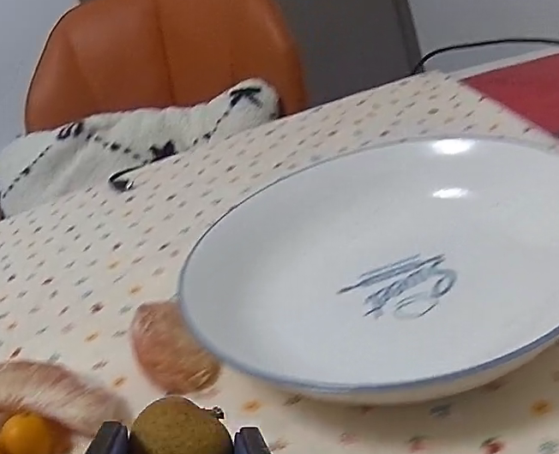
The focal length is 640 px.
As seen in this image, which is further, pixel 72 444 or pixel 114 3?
pixel 114 3

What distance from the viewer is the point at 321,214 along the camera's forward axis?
35.7 centimetres

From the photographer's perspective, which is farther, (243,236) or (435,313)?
(243,236)

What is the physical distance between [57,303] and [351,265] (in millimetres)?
192

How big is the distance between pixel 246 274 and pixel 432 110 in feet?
0.884

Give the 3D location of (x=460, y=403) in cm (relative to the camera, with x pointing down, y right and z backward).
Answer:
(6.5, 7.1, -23.2)

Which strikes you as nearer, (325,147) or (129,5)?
(325,147)

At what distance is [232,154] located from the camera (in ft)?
1.800

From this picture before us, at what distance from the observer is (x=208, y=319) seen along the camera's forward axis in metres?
0.272

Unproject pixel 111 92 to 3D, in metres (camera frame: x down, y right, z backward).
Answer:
(-0.222, -0.269, -1.004)

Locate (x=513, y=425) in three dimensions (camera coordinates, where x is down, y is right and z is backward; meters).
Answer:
(0.069, 0.087, -0.215)

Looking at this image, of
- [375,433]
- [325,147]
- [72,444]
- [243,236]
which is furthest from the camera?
[325,147]

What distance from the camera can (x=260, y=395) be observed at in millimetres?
267

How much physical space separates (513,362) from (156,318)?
17.5 cm

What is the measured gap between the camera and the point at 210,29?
94.8 cm

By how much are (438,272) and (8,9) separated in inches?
63.48

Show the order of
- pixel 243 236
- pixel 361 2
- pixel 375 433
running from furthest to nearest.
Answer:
pixel 361 2, pixel 243 236, pixel 375 433

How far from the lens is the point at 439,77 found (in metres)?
0.577

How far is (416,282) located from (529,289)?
0.187 feet

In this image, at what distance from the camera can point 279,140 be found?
54.9 centimetres

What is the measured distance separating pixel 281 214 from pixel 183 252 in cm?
8.5

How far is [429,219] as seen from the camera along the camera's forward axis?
1.115 feet

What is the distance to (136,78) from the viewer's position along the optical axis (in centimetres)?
100.3
